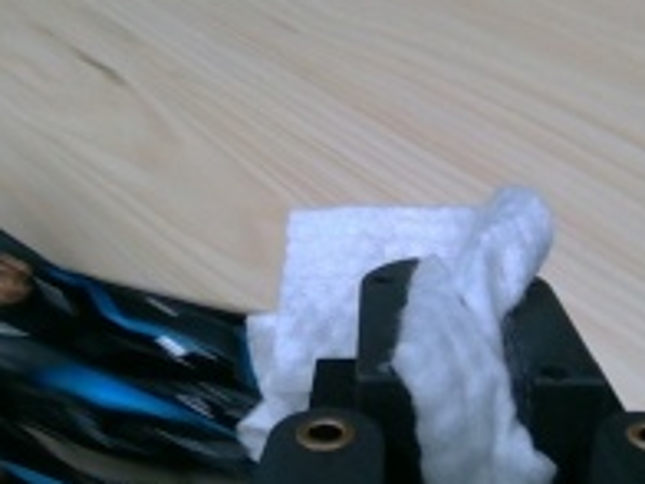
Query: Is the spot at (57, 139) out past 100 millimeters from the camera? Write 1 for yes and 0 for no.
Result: 1
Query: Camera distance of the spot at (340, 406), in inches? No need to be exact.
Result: around 3 inches
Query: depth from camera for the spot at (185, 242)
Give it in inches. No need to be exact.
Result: around 10 inches
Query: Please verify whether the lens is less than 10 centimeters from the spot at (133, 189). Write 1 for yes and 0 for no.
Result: 0
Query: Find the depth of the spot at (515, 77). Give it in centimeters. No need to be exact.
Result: around 30 centimeters
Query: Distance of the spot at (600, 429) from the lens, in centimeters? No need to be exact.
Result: around 7 centimeters
